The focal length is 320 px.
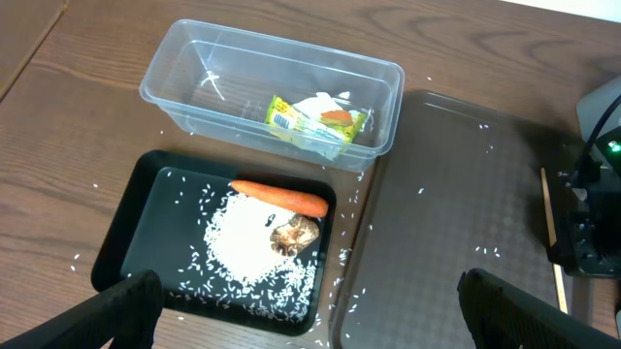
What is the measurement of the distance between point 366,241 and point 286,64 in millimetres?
274

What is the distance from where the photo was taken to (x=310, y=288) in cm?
39.8

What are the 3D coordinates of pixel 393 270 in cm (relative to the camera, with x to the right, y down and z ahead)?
(10.5, 12.5, 40.9)

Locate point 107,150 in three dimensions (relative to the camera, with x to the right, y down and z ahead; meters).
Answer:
(-0.305, -0.036, 0.464)

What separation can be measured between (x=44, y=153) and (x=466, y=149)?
2.054 feet

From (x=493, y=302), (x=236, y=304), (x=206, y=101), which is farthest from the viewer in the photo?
(x=206, y=101)

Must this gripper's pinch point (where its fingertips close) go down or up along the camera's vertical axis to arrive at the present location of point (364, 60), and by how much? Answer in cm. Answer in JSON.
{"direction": "up", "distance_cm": 18.1}

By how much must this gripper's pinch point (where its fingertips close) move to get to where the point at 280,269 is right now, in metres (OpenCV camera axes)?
(-0.040, 0.088, 0.310)

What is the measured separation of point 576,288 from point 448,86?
1.086 feet

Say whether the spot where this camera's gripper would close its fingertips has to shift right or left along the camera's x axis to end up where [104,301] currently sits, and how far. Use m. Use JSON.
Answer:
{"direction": "left", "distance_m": 0.047}

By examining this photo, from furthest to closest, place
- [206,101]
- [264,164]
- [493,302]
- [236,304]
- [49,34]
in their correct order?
1. [49,34]
2. [206,101]
3. [264,164]
4. [236,304]
5. [493,302]

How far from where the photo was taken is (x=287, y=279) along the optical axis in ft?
1.318

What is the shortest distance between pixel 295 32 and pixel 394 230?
36.8 centimetres

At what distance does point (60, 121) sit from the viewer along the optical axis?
1.573ft

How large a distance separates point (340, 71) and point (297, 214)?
0.205 m

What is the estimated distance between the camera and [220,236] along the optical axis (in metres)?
0.419

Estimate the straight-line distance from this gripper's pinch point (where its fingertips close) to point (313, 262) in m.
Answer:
0.323

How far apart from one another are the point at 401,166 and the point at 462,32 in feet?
0.939

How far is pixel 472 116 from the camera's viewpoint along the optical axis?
1.591 feet

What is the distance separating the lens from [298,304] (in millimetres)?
393

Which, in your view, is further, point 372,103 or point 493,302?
point 372,103

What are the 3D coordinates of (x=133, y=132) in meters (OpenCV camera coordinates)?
(-0.271, -0.064, 0.474)

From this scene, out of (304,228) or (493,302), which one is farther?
(304,228)

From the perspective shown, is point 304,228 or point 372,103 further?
point 372,103

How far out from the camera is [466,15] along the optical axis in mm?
560

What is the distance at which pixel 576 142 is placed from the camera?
1.547 ft

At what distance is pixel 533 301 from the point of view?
0.072 metres
